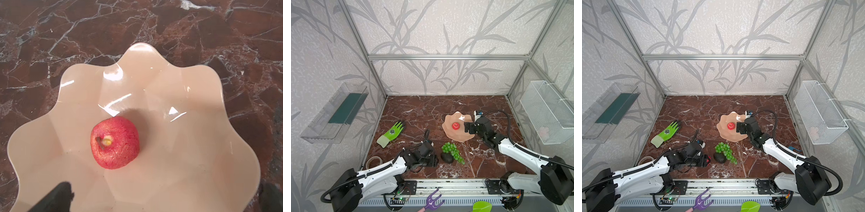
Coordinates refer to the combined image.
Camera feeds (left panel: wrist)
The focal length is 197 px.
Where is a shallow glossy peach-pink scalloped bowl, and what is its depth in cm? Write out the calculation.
Location: (207, 91)
Endpoints: (12, 133), (260, 172)
Size in the image = sqrt((260 - 12)**2 + (172 - 133)**2) = 251 px
True size ~ 25.5 cm
Depth = focal length * true size / size in the image = 197 * 25.5 / 251 = 20.0 cm
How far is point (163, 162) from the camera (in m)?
0.237
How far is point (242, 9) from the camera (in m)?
0.341
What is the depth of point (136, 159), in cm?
24.4
